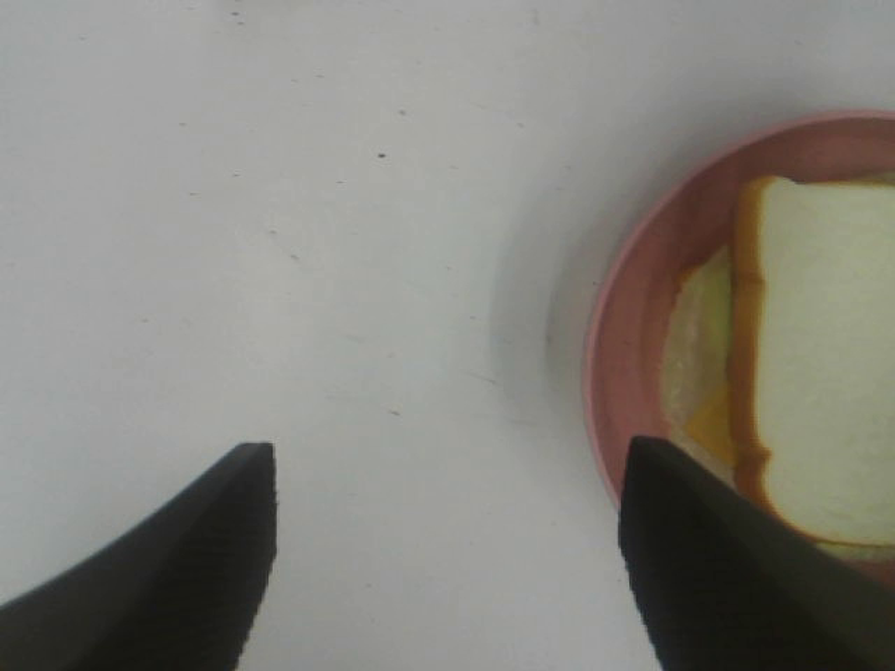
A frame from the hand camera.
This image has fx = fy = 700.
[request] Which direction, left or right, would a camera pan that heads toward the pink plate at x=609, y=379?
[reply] Right
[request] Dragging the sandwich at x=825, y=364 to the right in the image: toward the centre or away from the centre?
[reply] Away from the centre
